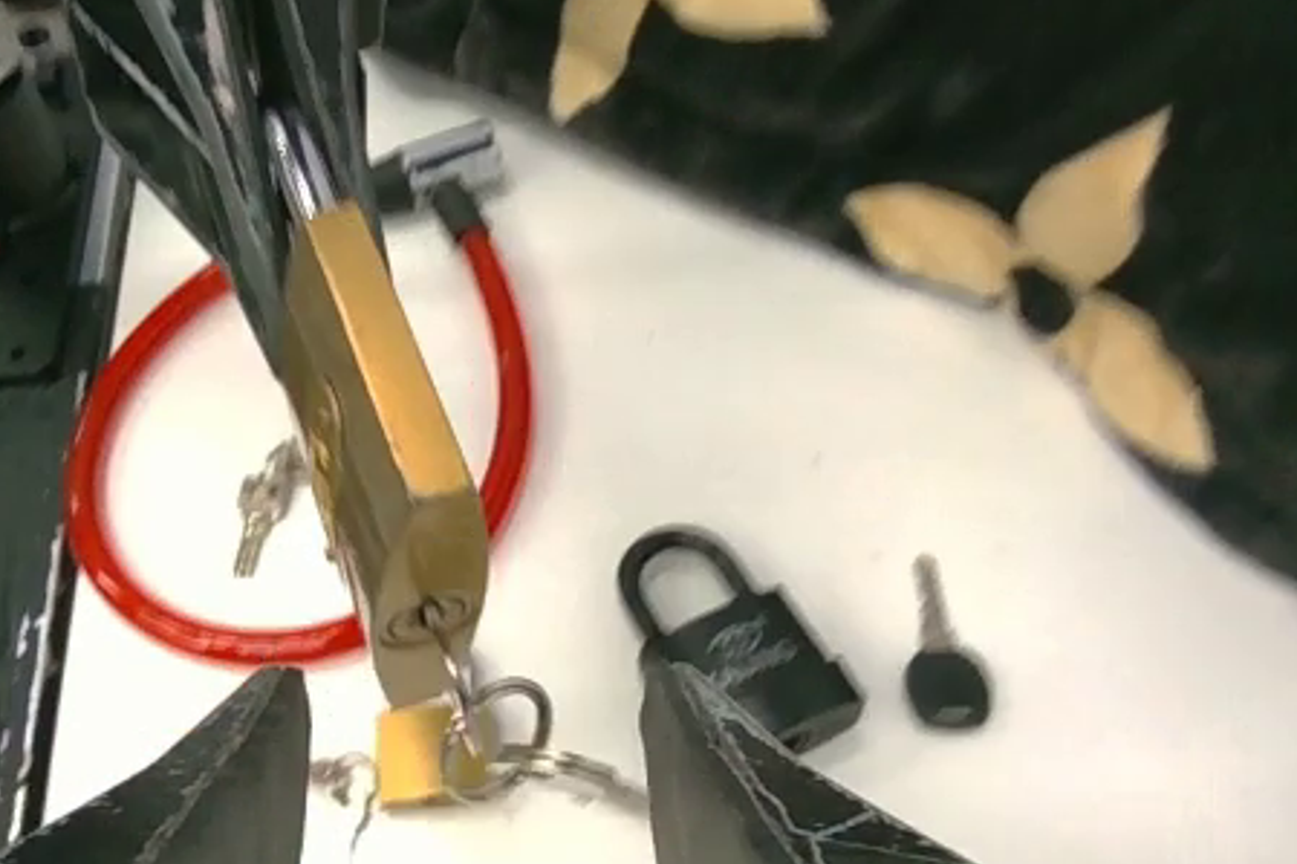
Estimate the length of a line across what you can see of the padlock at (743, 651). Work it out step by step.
Actual size ~ 9.2 cm
Endpoints: (624, 554), (841, 731)
Apparent size = sqrt((841 - 624)**2 + (731 - 554)**2) = 280 px
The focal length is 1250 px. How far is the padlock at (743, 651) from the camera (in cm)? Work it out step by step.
Distance = focal length * actual size / apparent size = 1250 * 9.2 / 280 = 41.1 cm
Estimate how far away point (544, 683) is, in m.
0.416
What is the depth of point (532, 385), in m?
0.476
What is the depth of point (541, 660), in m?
0.420
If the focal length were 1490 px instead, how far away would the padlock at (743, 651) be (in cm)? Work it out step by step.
Distance = focal length * actual size / apparent size = 1490 * 9.2 / 280 = 49.0 cm
